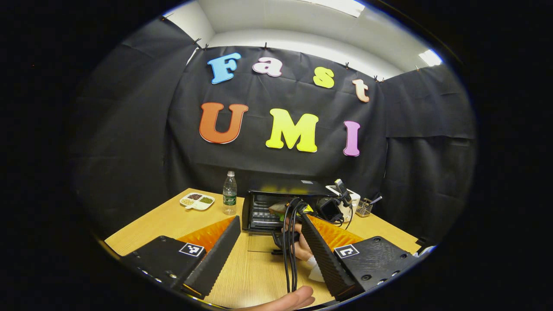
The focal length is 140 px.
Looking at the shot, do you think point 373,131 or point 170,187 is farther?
point 373,131

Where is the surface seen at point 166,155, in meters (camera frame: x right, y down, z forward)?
(-0.703, -0.023, 0.700)

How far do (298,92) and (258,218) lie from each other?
0.887 m

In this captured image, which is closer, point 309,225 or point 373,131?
point 309,225

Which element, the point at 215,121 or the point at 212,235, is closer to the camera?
the point at 212,235

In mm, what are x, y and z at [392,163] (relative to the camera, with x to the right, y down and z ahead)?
(931, 38, 803)

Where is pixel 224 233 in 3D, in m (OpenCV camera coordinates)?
(-0.043, 0.072, 0.096)

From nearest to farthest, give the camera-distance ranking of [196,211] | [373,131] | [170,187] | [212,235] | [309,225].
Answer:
[212,235], [309,225], [196,211], [170,187], [373,131]

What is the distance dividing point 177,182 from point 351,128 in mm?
1261

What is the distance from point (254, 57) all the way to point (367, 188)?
142.5 cm

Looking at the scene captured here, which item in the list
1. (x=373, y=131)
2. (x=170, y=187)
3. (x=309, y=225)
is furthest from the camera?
(x=373, y=131)

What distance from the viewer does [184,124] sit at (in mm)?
716

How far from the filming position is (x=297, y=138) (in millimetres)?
824

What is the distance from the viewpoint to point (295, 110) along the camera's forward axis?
2.743 ft

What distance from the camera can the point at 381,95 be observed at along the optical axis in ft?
2.838

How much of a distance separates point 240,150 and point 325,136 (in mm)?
540

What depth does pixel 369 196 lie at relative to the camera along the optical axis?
2.791 feet

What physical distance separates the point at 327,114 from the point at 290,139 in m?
0.346

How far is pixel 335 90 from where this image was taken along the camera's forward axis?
0.884m

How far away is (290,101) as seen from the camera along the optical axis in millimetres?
832

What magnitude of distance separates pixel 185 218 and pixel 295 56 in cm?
138.8

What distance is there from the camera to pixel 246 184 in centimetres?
77.6

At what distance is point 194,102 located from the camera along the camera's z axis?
0.721 meters
